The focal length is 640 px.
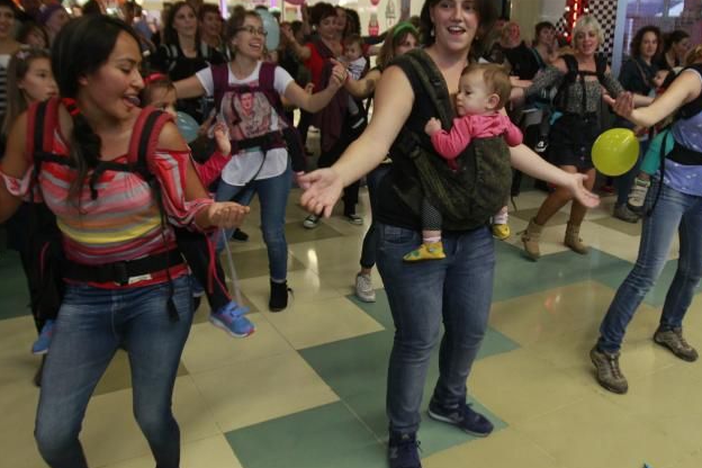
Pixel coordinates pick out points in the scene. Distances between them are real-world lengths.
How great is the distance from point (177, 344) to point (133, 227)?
42 cm

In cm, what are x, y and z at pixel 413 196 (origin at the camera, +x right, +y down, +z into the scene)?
(22, -13, 223)

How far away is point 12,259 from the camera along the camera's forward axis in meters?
5.24

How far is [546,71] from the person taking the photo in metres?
4.75

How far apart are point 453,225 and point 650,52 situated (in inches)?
199

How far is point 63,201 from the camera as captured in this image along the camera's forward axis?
1965mm

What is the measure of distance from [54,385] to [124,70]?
38.0 inches

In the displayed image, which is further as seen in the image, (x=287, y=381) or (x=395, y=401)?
(x=287, y=381)

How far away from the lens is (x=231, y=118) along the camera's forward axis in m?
3.73

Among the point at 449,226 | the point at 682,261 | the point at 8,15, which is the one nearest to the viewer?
the point at 449,226

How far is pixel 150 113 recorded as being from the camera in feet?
6.51

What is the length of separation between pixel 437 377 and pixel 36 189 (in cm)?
211

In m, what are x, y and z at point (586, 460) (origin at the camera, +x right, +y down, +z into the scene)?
(1.01, 0.98, 2.68)

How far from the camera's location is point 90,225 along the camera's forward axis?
6.48 ft

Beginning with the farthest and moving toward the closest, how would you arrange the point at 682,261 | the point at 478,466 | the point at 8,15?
the point at 8,15 → the point at 682,261 → the point at 478,466

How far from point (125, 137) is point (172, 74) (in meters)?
3.41

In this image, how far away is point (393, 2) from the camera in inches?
543

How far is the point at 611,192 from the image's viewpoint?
23.8ft

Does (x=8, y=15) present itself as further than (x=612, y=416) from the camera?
Yes

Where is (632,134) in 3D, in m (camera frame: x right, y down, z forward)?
(1.35, -0.48, 2.94)

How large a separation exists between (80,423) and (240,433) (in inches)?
36.4

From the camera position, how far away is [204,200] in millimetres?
2019

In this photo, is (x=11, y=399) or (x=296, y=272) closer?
(x=11, y=399)
